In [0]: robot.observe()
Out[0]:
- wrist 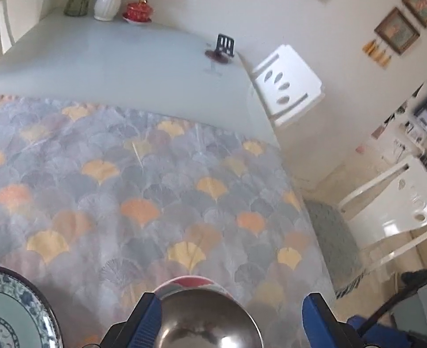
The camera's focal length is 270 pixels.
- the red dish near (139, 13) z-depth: 83.9 cm
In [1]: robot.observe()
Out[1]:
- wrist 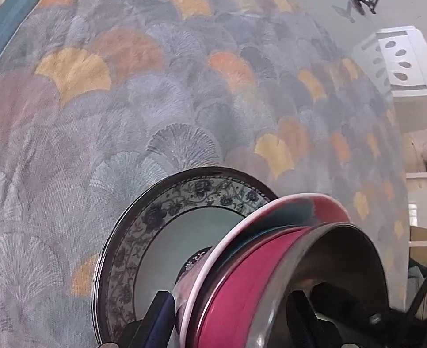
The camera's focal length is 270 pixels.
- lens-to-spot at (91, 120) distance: 16.8 cm
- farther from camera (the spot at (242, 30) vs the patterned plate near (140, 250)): The spot at (242, 30)
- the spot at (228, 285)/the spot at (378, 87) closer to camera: The spot at (228, 285)
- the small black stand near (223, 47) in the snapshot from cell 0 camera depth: 90.2 cm
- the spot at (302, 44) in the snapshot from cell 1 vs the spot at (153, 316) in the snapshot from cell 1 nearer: The spot at (153, 316) in the snapshot from cell 1
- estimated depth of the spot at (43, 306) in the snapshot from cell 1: 12.4 cm
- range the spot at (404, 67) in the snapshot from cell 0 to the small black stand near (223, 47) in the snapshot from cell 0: 108.4 cm
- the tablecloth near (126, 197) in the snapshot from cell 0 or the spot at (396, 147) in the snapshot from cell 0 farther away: The spot at (396, 147) in the snapshot from cell 0
